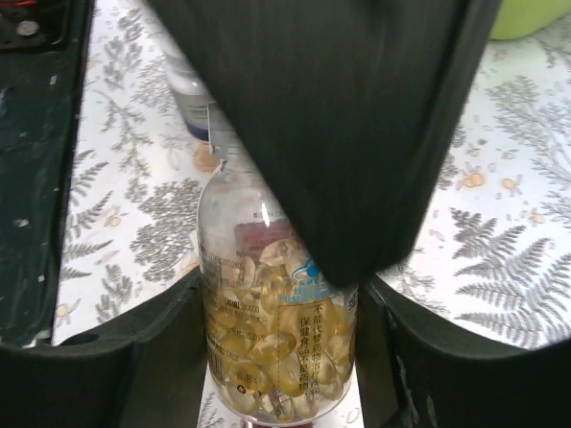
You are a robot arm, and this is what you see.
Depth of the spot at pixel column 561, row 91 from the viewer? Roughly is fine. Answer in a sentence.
The range from the camera to the spot at pixel column 561, row 91 is 33 centimeters.
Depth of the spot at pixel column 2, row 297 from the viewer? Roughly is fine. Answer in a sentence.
The range from the camera to the spot at pixel column 2, row 297 is 27 centimeters.
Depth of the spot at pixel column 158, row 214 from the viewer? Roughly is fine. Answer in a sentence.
The range from the camera to the spot at pixel column 158, row 214 is 29 centimeters.
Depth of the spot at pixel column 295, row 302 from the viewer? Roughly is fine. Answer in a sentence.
The range from the camera to the spot at pixel column 295, row 302 is 10 centimeters.
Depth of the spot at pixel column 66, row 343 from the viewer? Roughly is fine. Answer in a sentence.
The range from the camera to the spot at pixel column 66, row 343 is 7 centimeters.
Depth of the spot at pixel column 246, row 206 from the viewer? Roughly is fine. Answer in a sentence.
The range from the camera to the spot at pixel column 246, row 206 is 9 centimeters.
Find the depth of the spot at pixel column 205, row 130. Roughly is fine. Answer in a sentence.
The depth of the spot at pixel column 205, row 130 is 30 centimeters.
